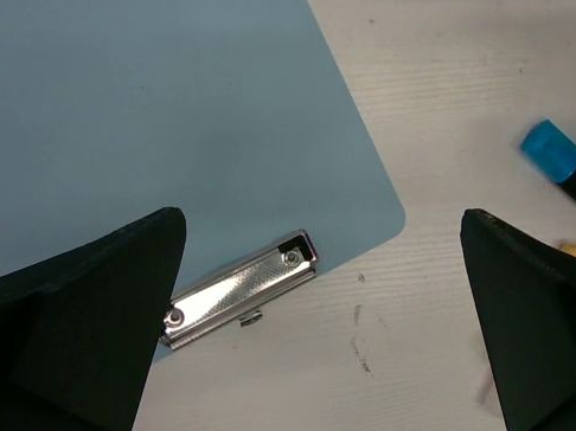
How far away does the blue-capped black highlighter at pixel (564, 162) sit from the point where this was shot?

approximately 28.1 cm

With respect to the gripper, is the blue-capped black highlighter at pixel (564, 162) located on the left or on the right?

right

